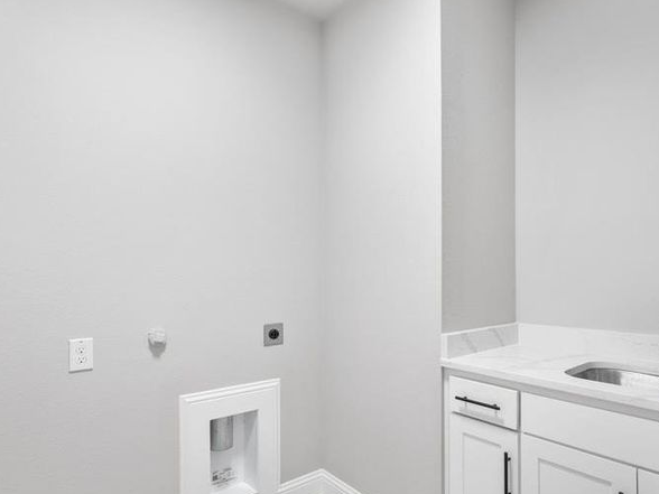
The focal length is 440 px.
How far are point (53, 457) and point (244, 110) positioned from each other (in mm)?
1717

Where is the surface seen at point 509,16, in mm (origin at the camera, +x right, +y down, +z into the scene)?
(929, -1178, 2262)

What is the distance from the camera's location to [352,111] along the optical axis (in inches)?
93.3

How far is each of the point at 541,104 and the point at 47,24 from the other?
7.08 ft

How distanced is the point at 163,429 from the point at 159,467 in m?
0.16

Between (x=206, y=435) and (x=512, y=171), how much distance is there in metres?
1.99

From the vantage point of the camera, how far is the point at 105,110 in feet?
6.22

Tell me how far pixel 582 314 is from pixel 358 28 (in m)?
1.81

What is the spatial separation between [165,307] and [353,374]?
100 cm

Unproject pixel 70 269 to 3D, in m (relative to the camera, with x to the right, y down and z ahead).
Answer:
(-1.01, 0.09, 1.79)

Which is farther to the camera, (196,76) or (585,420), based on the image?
(196,76)

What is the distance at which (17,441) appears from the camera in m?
1.64

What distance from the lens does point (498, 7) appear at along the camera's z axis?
2.20m

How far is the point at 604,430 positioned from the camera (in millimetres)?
1307

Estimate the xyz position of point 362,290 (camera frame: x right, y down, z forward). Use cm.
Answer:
(18, 23, 225)

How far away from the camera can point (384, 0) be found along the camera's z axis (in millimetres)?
2186

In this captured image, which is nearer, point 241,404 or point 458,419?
point 458,419

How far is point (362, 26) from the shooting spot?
2.32 metres

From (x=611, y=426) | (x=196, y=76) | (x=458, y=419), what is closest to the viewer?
(x=611, y=426)

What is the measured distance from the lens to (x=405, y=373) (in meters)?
2.00

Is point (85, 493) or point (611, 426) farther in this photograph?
point (85, 493)

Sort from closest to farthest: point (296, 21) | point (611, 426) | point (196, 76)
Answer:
point (611, 426) < point (196, 76) < point (296, 21)

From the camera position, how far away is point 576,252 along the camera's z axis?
1.98 m
